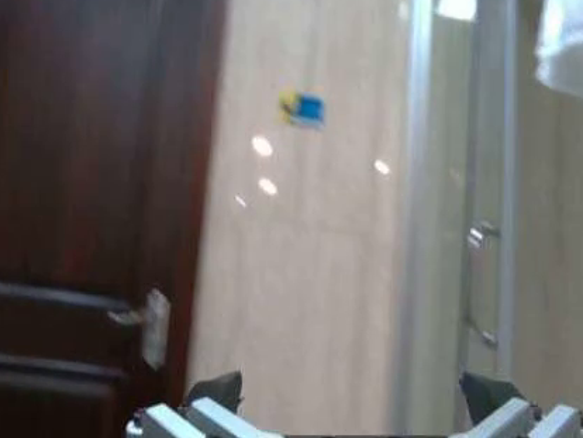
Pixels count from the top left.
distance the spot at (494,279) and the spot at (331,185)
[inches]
20.7 in
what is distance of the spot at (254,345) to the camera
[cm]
114.3 cm
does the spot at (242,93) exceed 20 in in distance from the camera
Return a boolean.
True
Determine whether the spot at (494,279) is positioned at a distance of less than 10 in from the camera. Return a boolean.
False
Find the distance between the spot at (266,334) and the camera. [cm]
115.0 cm
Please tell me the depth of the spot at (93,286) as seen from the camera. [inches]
47.6 in
